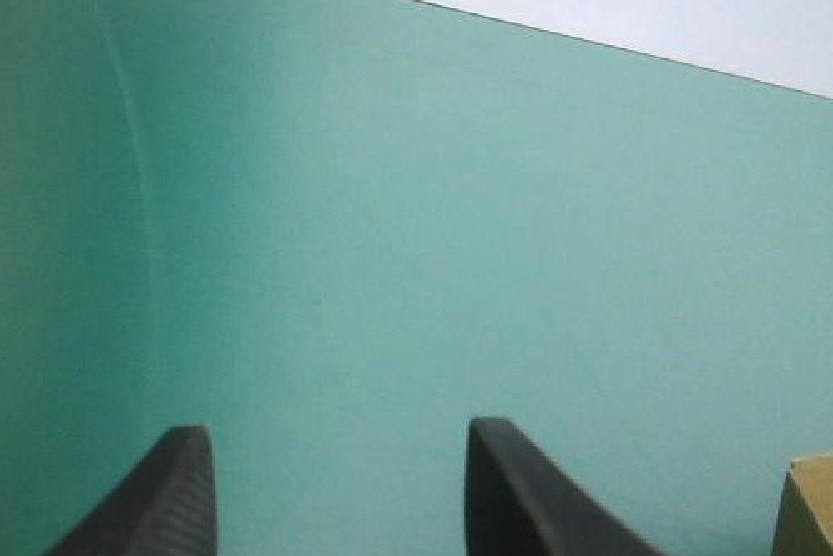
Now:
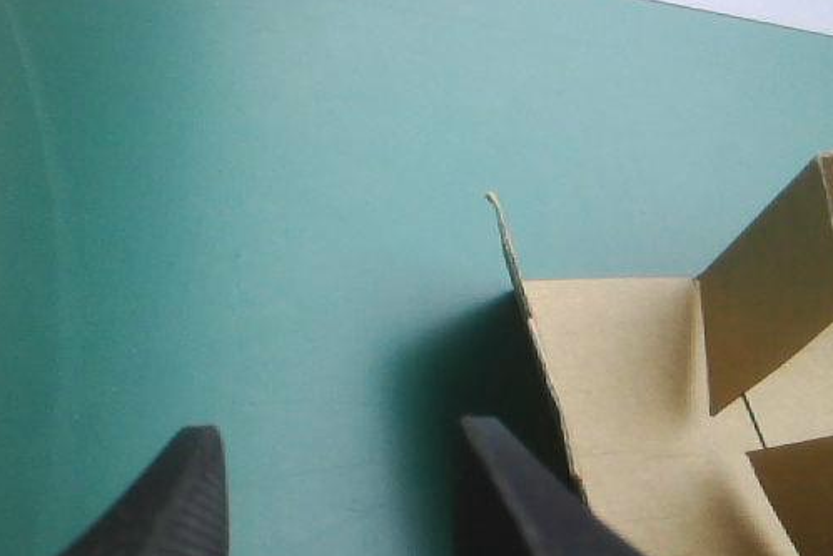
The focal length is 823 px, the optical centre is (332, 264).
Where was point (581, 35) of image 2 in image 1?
[651, 103]
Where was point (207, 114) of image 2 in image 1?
[292, 161]
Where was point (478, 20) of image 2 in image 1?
[551, 84]
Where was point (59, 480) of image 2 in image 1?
hidden
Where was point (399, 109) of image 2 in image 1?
[474, 166]
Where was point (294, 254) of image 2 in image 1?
[370, 301]
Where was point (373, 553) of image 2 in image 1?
out of view
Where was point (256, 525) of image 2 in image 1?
out of view
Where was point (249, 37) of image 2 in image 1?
[333, 91]
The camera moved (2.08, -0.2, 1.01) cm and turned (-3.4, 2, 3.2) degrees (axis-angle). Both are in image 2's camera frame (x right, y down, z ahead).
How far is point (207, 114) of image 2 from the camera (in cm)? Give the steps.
Same point in image 1: (292, 161)
Lens distortion: small
Corrected for the turn = (292, 161) rotated by (3.4, -2, -3.2) degrees = (256, 114)
Parallax in x = 256 - 207 = 49 px
Pixels from centre = 256 - 332 = -76 px
Depth = (focal length * move right - pixels from centre * move ahead) / parallax = (823 * 2.08 - (-76) * 1.01) / 49 = (1711.84 - (-76.76)) / 49 = 1788.6 / 49 = 36.5 cm
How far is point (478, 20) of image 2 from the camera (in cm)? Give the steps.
Same point in image 1: (551, 84)
Lens distortion: small
Corrected for the turn = (551, 84) rotated by (3.4, -2, -3.2) degrees = (512, 23)
Parallax in x = 512 - 478 = 34 px
Pixels from centre = 512 - 332 = 180 px
Depth = (focal length * move right - pixels from centre * move ahead) / parallax = (823 * 2.08 - 180 * 1.01) / 34 = (1711.84 - 181.8) / 34 = 1530.04 / 34 = 45.0 cm
